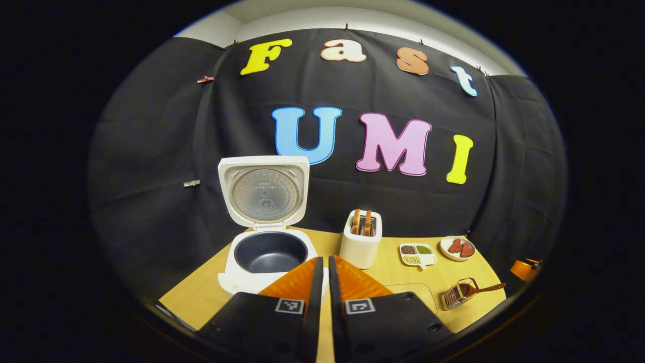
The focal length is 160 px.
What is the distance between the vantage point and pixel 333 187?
74.4cm

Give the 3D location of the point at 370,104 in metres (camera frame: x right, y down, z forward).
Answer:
(0.218, -0.421, 0.632)

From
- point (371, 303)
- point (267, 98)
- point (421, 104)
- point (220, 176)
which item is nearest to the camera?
point (371, 303)

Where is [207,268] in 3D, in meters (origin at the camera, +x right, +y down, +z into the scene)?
(-0.409, 0.337, 0.383)

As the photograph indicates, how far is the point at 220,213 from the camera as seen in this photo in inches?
32.25

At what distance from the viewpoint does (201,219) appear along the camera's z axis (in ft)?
2.555

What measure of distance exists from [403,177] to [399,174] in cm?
2.5

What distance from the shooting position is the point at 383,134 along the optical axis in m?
0.663

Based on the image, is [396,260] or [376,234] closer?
[376,234]

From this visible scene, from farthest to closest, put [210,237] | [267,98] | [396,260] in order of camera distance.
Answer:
[210,237]
[267,98]
[396,260]

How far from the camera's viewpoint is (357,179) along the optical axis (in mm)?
727

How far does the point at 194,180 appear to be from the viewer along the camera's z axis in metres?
0.728

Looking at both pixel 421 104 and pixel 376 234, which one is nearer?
pixel 376 234

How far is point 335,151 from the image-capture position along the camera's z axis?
2.342 feet

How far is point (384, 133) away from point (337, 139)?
22.1cm

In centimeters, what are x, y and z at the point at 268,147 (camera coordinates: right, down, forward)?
(-26.7, -20.9, 74.3)

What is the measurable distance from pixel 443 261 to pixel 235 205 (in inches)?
31.79

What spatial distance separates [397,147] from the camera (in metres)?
0.667

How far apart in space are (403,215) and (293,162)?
2.015ft

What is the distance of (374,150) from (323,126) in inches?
10.38

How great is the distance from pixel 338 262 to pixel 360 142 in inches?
25.73

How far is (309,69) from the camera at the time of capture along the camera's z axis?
61.7 cm

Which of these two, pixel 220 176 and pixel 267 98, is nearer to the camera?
pixel 220 176
